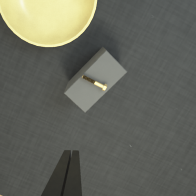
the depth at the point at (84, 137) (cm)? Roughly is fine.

Approximately 40 centimetres.

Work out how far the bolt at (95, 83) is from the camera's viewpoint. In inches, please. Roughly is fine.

Approximately 11 inches.

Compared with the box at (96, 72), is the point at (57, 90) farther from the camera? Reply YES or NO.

YES.

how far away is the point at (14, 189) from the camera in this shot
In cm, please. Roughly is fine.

Approximately 42 centimetres.

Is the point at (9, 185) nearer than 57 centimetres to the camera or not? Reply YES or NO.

YES.

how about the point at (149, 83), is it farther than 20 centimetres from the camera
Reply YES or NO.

YES.

